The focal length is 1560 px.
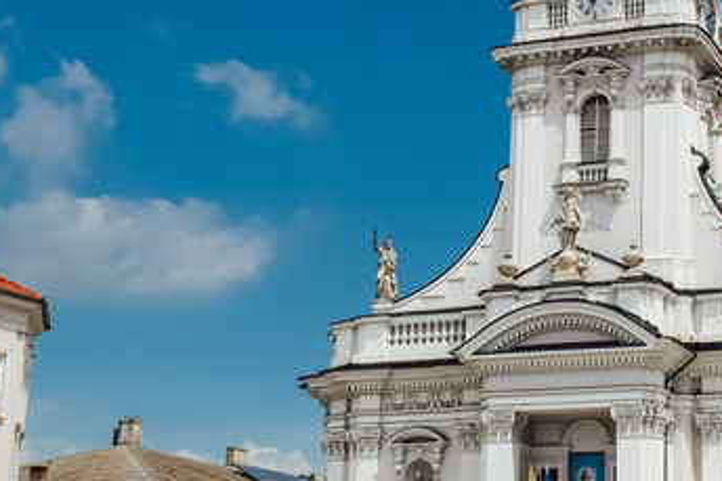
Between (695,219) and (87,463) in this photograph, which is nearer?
(695,219)

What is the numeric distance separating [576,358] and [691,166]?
277 inches

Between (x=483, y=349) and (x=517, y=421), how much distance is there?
1887 mm

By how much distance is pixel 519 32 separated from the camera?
42.5m

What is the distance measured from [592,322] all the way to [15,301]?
49.0ft

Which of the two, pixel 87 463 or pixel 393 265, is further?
pixel 87 463

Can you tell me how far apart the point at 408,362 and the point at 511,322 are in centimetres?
415

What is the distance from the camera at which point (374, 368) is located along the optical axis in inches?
1587

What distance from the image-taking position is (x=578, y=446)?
38.4 m

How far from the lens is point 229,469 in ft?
202

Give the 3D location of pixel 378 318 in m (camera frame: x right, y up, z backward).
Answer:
(0.48, -2.03, -41.09)

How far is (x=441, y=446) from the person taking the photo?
39.5 m

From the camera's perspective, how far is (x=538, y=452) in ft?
127

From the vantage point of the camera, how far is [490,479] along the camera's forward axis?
37.1 m

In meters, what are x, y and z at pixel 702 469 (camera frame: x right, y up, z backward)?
(8.11, -5.45, -36.78)

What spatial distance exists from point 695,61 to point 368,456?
13.6m

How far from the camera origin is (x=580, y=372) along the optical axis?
120 feet

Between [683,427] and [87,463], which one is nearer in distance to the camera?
[683,427]

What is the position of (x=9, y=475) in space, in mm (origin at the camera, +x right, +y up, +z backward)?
(-8853, -5935, -40461)

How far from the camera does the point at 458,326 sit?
4019 cm

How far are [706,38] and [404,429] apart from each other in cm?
1293
